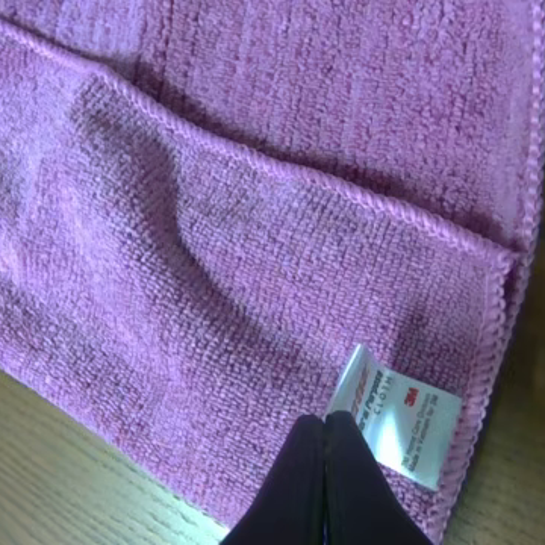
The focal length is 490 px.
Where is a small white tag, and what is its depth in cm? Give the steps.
Position in the image: (404, 411)
Endpoints: (338, 385), (448, 446)
Size in the image = √((448 − 338)² + (446 − 385)²) = 126 px
Real size ≈ 2.8 cm
Depth = focal length × real size ÷ size in the image = 490 × 2.8 ÷ 126 = 10.9 cm
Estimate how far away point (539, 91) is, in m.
0.106
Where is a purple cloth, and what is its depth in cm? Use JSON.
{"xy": [182, 194], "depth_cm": 13.4}
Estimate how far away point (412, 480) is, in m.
0.111
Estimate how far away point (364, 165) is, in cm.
12.6
